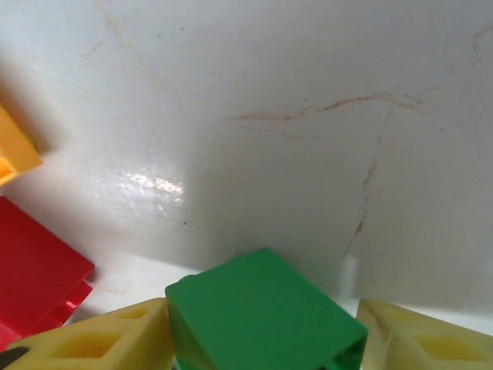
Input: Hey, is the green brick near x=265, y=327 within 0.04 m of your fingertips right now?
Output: yep
